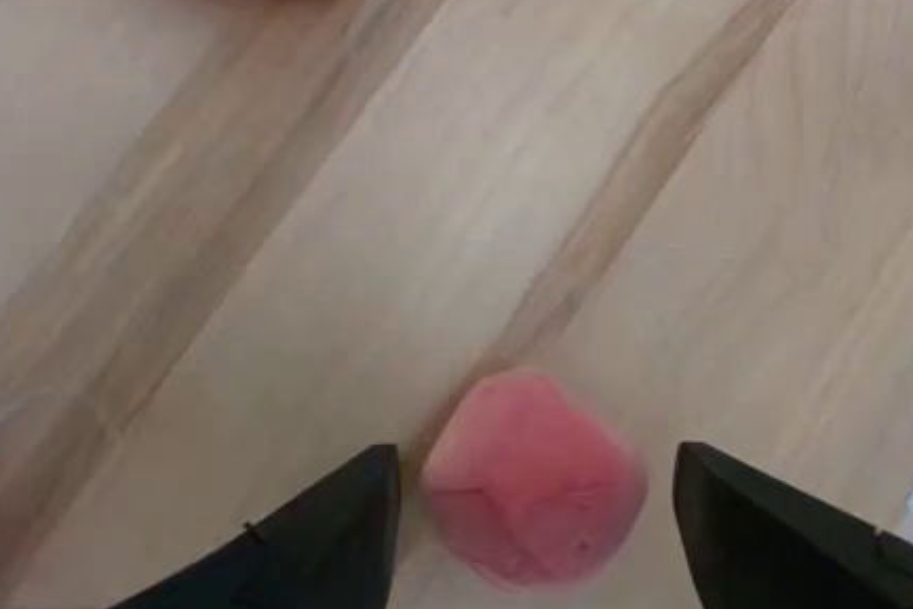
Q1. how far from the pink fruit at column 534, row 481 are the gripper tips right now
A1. 0.2 cm

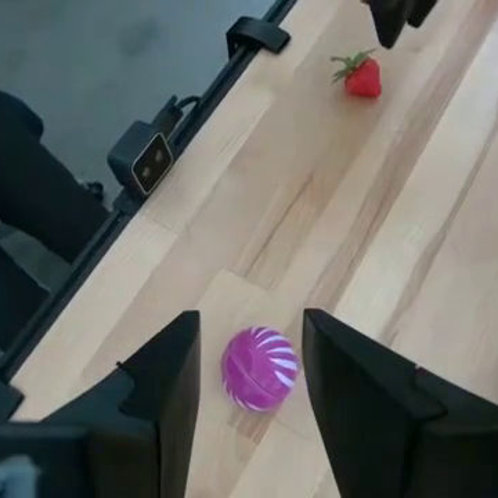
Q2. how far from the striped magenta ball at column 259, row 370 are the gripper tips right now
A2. 18.9 cm

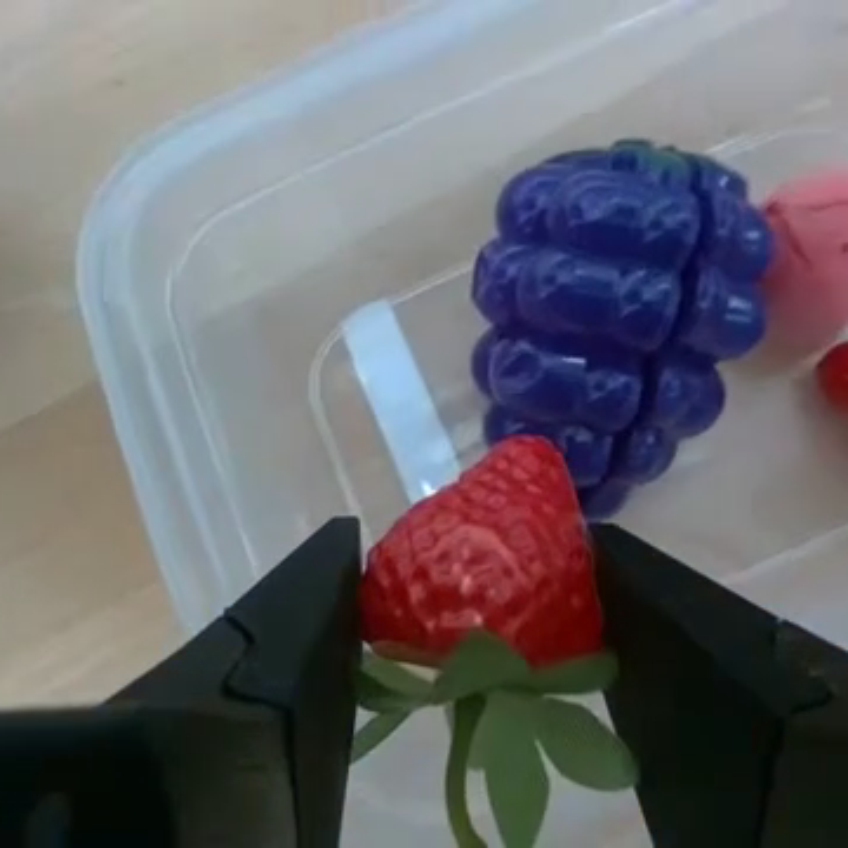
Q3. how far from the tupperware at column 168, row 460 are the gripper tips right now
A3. 8.4 cm

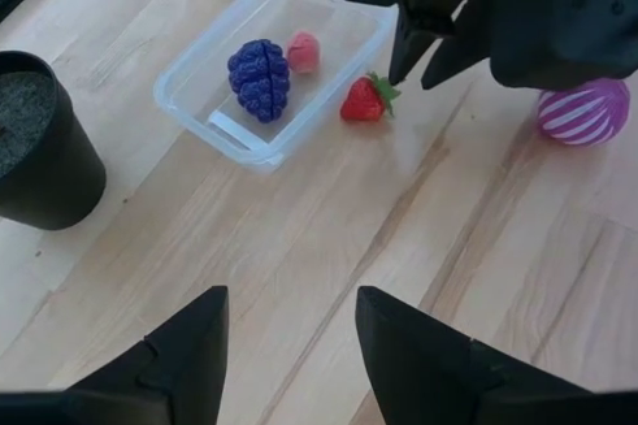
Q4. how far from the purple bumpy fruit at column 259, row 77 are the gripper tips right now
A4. 25.1 cm

